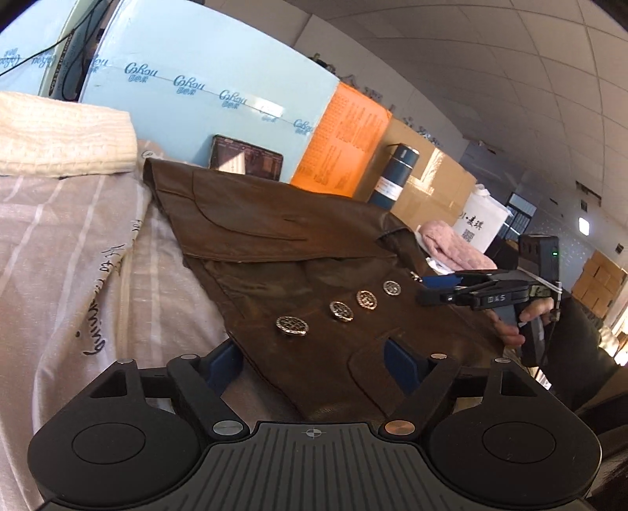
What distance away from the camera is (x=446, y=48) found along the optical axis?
2.415 m

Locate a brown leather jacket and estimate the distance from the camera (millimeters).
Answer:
[298, 244], 306 millimeters

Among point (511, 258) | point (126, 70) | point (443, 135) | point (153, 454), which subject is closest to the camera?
point (153, 454)

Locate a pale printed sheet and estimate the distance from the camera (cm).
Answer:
(79, 244), 15.4 cm

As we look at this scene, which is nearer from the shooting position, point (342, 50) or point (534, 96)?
point (534, 96)

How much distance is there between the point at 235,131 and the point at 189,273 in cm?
38.3

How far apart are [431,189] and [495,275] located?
579 millimetres

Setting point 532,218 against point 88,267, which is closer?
point 88,267

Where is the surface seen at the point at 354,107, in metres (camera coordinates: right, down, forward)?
(0.094, -0.394, 0.629)

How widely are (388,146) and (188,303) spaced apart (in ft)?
2.309

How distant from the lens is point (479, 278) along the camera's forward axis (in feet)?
1.120

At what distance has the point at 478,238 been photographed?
3.285ft

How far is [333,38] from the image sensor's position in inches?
131.20

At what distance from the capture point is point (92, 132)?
240 mm

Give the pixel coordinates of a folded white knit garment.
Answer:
(59,134)

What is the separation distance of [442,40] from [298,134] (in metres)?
3.215

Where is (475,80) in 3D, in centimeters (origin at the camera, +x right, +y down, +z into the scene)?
(205.9, -244.7, 276.6)

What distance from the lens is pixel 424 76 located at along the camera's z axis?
3630mm

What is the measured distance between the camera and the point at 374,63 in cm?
381.3

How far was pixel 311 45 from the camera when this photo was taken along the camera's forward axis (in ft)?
10.853

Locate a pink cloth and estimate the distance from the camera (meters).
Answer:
(451, 244), 0.590 meters
